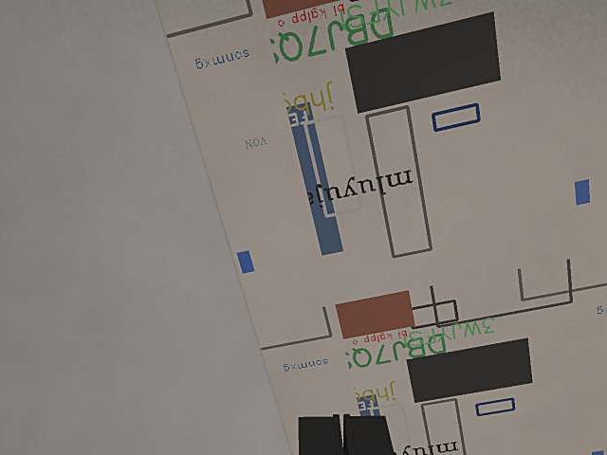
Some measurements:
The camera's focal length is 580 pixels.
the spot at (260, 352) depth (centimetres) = 24
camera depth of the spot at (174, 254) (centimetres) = 22
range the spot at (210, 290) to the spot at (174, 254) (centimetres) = 2
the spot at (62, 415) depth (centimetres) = 25
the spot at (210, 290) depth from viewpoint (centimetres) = 23
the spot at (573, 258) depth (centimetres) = 22
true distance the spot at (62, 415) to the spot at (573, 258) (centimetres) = 22
